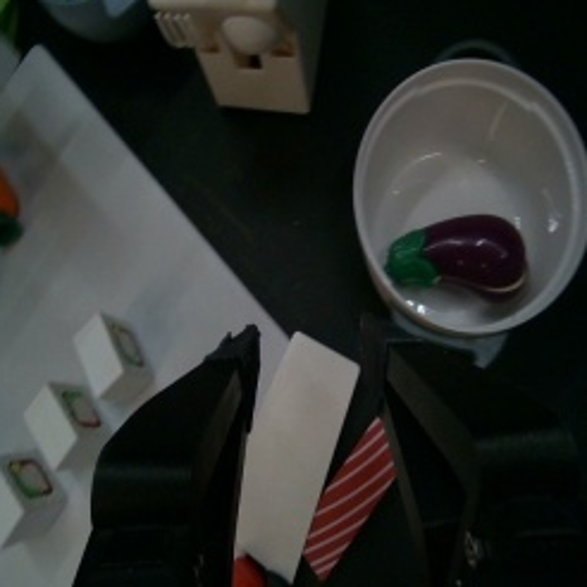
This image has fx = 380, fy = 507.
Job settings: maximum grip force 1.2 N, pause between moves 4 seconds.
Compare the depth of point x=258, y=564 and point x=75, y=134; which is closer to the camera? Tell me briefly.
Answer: Point x=258, y=564 is nearer the lens.
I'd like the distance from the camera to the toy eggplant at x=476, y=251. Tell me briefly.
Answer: 201 mm, roughly.
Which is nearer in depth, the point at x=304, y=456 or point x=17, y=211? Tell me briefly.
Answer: Closer: the point at x=304, y=456
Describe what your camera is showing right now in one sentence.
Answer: My black gripper jaws are over a dark surface with a white pot holding a toy eggplant, a pale board with small white blocks on it, and a flat white piece near a red-and-white striped one.
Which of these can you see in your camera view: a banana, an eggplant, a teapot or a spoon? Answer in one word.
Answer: Eggplant
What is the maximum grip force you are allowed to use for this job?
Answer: 1.2 N
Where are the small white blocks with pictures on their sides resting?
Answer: They are on the large pale board at the left.
